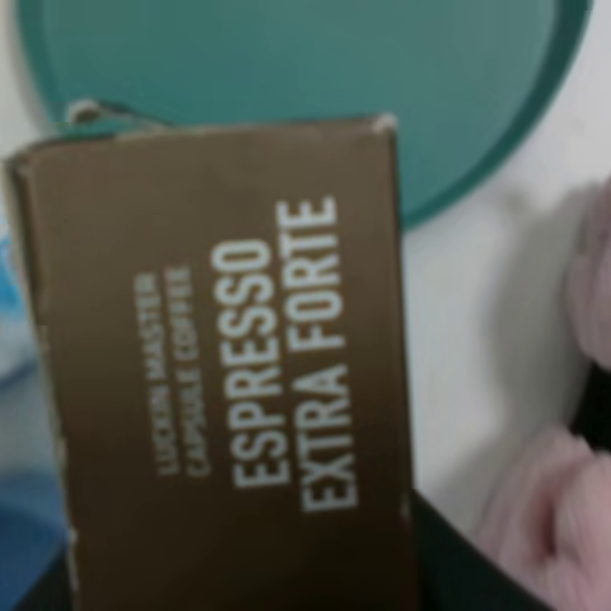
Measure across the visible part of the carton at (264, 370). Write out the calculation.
Real size: about 3.4 cm
Edges: (50, 381), (404, 363)
Size in pixels = sqrt((404 - 50)^2 + (381 - 363)^2) = 354 px
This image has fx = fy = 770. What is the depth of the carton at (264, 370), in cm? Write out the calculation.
Depth = focal length * real size / size in pixels = 770 * 3.4 / 354 = 7.4 cm
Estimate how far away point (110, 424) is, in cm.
7.6
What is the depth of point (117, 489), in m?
0.077
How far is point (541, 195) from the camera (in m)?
0.308
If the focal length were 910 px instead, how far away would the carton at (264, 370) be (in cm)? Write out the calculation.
Depth = focal length * real size / size in pixels = 910 * 3.4 / 354 = 8.7 cm
